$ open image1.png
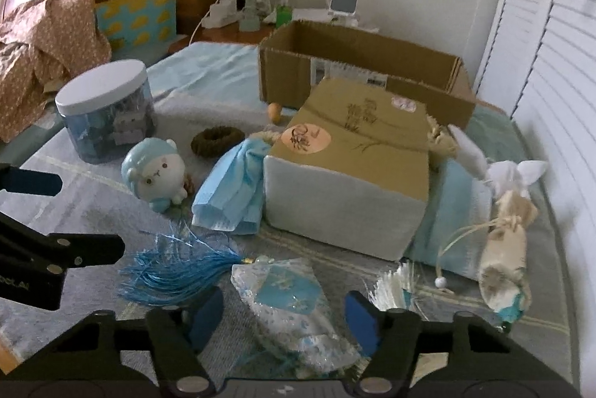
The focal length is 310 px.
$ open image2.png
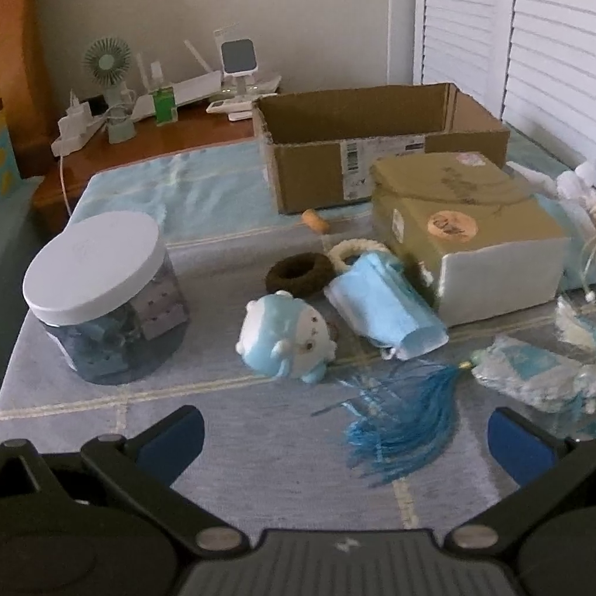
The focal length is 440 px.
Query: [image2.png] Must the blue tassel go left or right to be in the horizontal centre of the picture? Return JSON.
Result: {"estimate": "left"}
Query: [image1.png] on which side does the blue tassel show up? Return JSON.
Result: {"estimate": "left"}
